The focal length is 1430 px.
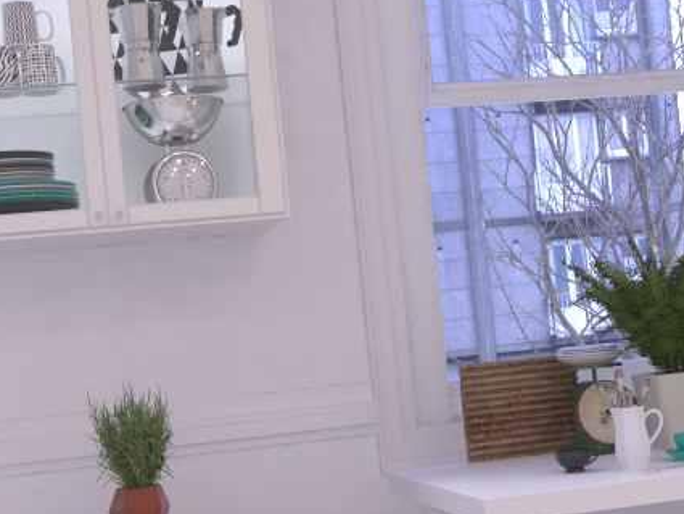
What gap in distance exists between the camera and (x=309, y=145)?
3.70 metres

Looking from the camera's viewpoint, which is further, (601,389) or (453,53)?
(453,53)

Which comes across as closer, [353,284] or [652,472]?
[652,472]

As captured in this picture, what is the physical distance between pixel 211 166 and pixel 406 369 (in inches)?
32.5

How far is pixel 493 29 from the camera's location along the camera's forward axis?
3988 mm

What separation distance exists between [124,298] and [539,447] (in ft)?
3.57

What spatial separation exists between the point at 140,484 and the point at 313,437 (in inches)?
26.7

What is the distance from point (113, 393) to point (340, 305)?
62 centimetres

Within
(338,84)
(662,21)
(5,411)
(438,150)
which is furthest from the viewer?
(438,150)

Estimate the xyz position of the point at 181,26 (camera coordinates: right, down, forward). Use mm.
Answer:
(-363, -518, 3248)

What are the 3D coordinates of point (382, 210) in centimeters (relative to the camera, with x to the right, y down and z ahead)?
(11, -12, 373)

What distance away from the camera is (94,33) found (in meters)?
3.20

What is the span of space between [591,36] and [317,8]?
2.73 feet

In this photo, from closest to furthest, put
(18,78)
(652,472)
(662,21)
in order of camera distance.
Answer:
(652,472) < (18,78) < (662,21)

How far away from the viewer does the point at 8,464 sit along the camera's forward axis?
3.45m

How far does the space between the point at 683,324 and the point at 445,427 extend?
0.74 metres

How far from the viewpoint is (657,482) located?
9.03 ft

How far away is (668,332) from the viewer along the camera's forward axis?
3215mm

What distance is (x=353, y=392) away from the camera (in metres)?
3.67

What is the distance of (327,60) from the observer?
373 centimetres

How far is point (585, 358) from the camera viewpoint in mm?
3324

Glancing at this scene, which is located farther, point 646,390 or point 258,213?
point 258,213

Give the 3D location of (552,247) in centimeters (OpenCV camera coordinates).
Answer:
(109, -5, 737)
